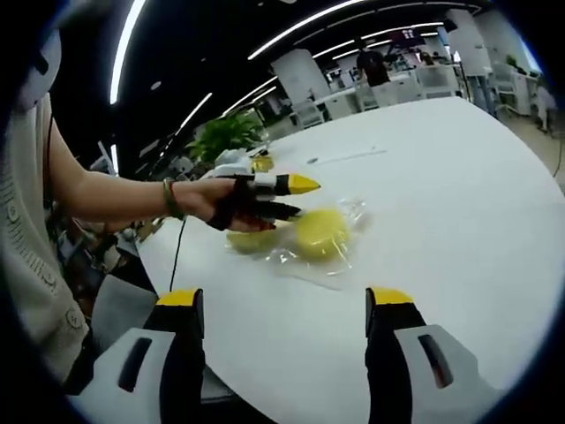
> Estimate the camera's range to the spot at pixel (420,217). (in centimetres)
22.1 centimetres
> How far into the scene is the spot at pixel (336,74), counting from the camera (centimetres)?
447.0 centimetres
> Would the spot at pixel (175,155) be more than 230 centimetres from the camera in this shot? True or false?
true
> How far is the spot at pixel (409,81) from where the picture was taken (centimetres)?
182.4 centimetres
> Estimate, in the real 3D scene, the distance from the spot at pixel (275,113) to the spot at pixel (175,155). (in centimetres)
342.2 centimetres
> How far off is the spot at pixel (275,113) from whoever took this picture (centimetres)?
520.1 centimetres
